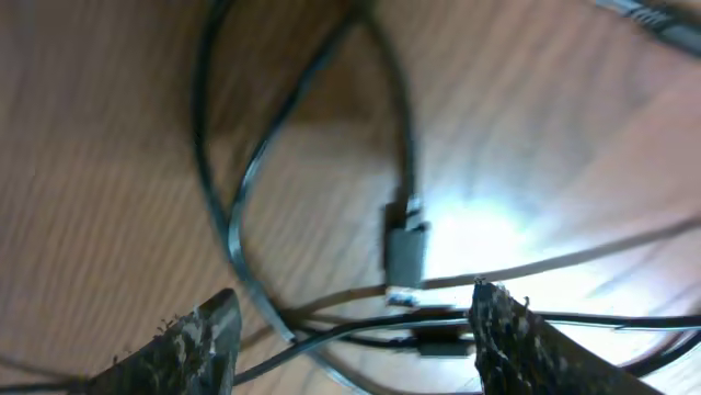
(1) How far must I translate sideways so my jaws align with the plug at (405,252) (cm)?
Solution: 2.3 cm right
(2) Estimate the distance between the camera and the plug at (405,252). I need it in cm.
Solution: 13.7 cm
